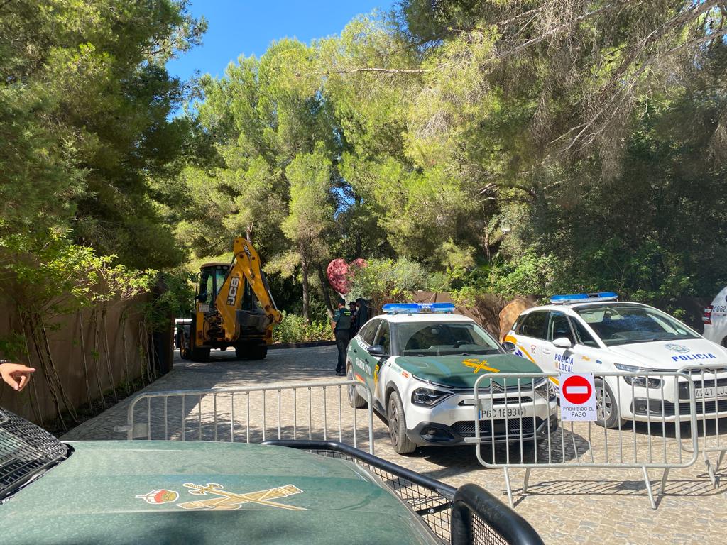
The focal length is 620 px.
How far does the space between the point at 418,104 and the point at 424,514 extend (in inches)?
387

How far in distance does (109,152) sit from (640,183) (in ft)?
42.0

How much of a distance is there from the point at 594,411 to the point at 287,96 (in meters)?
29.6

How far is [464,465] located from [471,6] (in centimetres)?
987

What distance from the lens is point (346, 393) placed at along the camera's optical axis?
38.5ft

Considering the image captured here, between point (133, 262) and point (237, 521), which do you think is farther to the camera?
point (133, 262)

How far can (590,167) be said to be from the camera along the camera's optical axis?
48.4 ft

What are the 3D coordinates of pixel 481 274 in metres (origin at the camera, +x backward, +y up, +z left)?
(-21.02, -0.06, -4.03)

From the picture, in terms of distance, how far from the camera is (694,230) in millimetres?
15758

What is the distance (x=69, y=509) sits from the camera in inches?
72.9

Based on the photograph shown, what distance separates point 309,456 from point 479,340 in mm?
5639

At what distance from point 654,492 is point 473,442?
165cm

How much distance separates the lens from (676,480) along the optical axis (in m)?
5.94

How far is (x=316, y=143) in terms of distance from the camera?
107 ft

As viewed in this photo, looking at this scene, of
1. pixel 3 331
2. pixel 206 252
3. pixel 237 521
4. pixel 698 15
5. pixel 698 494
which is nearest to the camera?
pixel 237 521

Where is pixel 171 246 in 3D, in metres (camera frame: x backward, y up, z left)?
(-15.25, 0.64, 4.76)

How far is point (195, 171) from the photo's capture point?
31750mm

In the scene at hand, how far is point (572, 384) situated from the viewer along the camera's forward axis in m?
5.68

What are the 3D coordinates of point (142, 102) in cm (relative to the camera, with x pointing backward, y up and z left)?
(-1482, 409, 532)

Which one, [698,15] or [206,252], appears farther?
[206,252]

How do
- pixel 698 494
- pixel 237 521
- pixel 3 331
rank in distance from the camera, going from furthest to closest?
pixel 3 331
pixel 698 494
pixel 237 521

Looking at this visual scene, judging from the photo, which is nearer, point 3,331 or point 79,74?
point 3,331

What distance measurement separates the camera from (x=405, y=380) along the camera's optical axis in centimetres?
680
